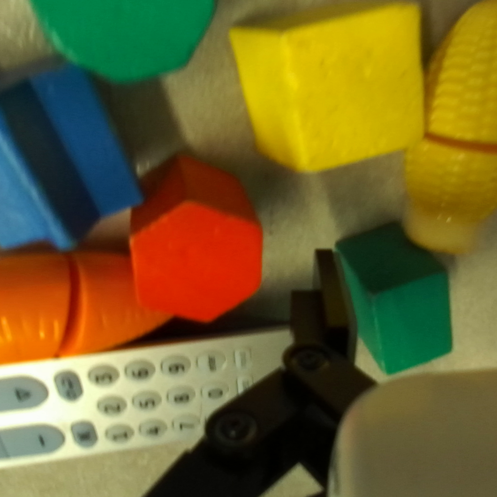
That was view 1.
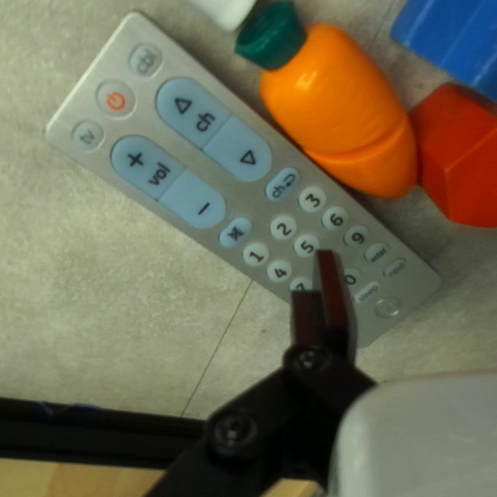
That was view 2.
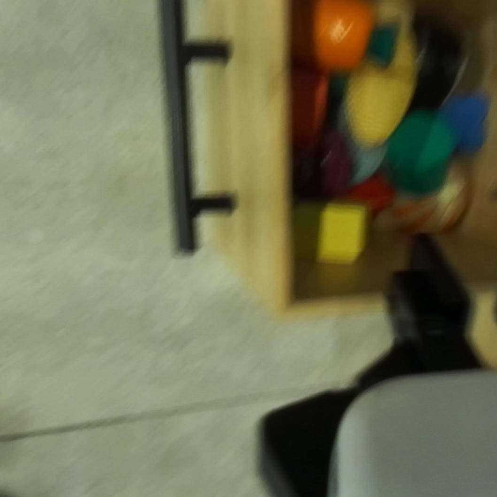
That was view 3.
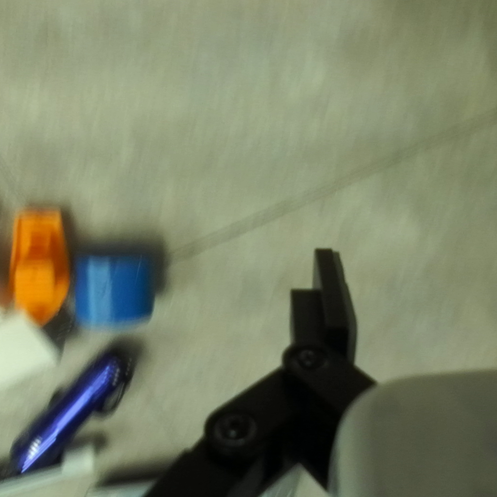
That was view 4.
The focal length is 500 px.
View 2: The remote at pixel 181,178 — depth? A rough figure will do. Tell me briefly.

Depth: 16 cm.

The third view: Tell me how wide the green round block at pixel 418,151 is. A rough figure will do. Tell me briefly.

4 cm, roughly.

